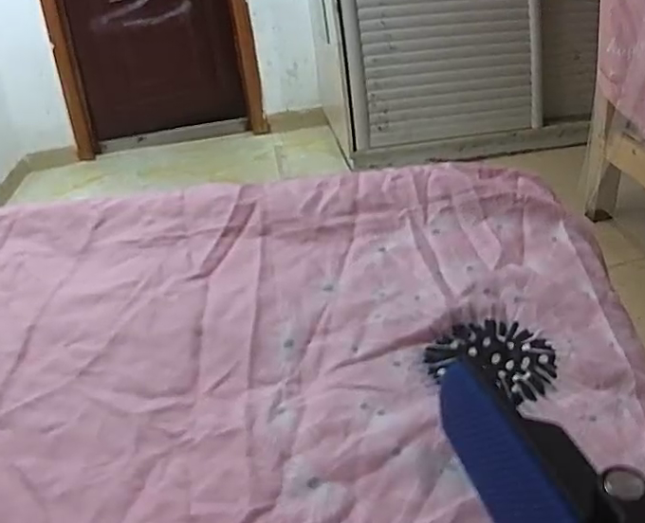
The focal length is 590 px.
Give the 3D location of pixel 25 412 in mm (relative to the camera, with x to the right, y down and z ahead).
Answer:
(-116, 64, 207)

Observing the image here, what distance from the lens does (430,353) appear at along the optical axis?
0.741ft

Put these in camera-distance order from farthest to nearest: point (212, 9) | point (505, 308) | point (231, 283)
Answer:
point (212, 9), point (231, 283), point (505, 308)

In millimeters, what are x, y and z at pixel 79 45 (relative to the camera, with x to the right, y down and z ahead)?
(-1088, -991, 2364)

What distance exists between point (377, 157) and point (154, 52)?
1.16 m

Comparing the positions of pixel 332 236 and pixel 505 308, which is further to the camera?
pixel 332 236

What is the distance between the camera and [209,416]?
0.21 metres

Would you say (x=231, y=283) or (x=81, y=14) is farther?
(x=81, y=14)

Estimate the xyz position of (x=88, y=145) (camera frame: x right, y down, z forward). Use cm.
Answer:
(-109.1, -54.4, 254.9)

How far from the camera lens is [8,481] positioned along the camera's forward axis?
17.6cm

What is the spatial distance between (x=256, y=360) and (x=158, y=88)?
257.7 cm

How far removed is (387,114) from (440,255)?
1877mm

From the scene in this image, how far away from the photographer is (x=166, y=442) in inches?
7.69

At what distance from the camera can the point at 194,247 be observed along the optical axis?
0.30 metres

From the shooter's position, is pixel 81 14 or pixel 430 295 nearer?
pixel 430 295

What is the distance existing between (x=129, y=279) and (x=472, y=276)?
16.8 cm

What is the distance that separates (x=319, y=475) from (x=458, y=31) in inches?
79.72

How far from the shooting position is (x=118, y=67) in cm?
246.0

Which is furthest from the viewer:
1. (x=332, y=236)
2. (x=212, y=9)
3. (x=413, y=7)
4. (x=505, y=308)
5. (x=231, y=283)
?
(x=212, y=9)

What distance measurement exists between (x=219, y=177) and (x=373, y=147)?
0.62 metres

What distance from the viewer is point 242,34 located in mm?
2401

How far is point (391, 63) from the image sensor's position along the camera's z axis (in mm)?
1970

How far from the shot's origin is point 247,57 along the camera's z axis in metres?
2.46
